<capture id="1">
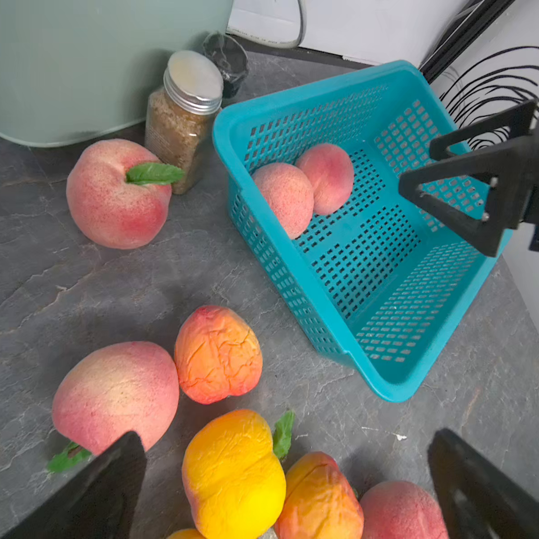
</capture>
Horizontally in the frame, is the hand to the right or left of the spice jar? right
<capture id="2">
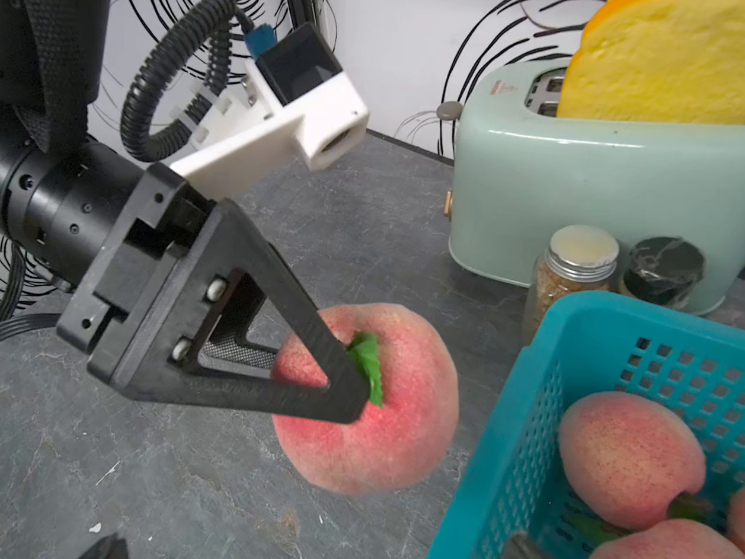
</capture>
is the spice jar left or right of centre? right
